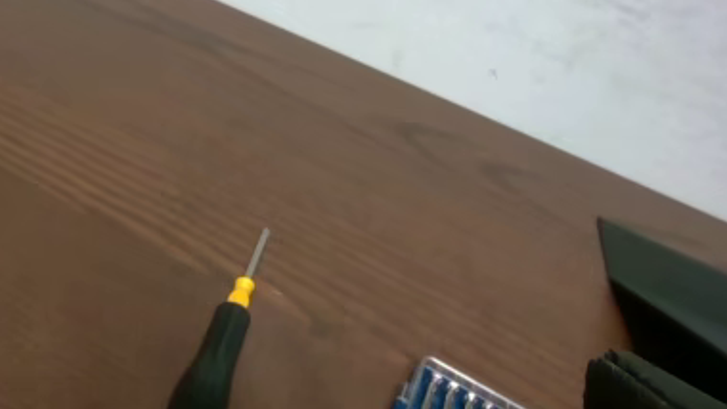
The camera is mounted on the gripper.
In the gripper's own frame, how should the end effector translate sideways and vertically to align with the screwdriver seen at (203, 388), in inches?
left 1.4 inches and down 5.0 inches
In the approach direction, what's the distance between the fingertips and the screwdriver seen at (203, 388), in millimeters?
119 millimeters
